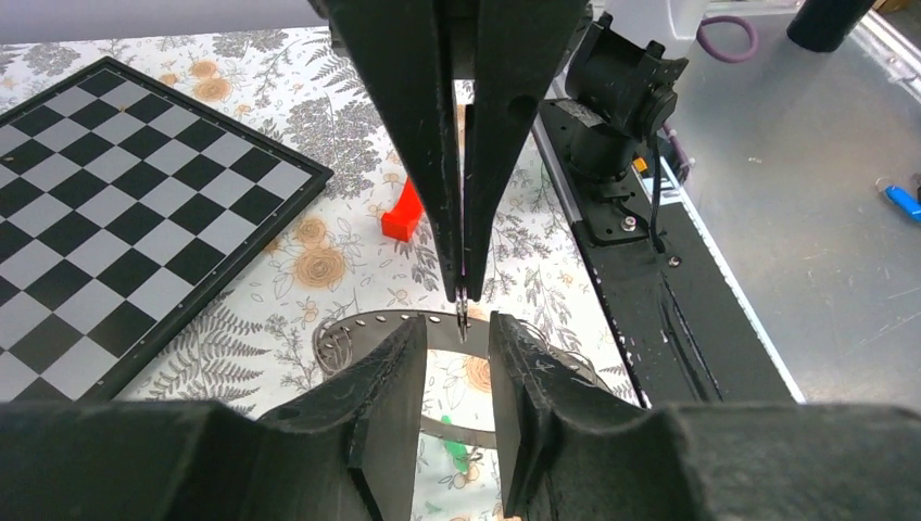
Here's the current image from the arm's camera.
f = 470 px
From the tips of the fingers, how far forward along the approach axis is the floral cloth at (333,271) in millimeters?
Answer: 177
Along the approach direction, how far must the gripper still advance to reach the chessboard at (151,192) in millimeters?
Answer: 236
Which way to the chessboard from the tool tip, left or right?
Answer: left
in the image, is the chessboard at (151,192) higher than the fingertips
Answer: yes
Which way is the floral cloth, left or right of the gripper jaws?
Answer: left
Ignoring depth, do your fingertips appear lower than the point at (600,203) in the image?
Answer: yes
